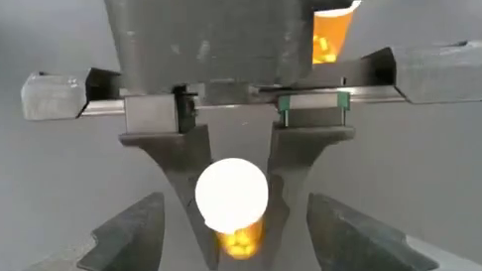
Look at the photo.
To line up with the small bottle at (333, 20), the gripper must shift right.
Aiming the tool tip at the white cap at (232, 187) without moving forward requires 0.0in left and 0.2in up.
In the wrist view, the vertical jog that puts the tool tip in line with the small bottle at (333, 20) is 2.7in up.
